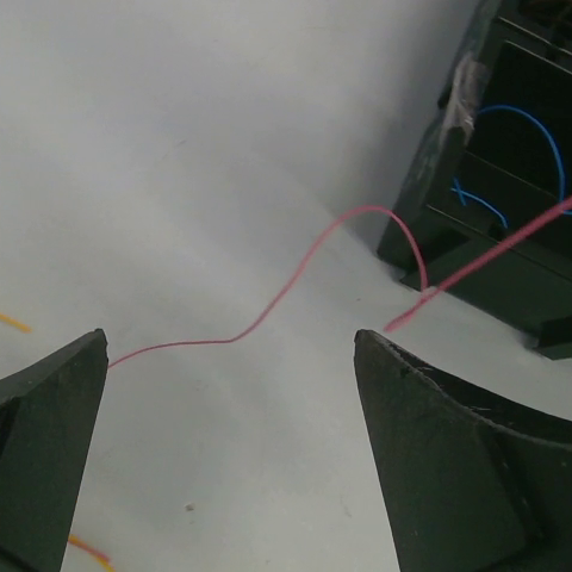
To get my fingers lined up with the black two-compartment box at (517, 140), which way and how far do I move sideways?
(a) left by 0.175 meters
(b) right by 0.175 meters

b

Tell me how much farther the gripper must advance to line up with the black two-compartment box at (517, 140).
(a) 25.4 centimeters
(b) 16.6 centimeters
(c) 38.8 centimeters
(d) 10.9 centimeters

b

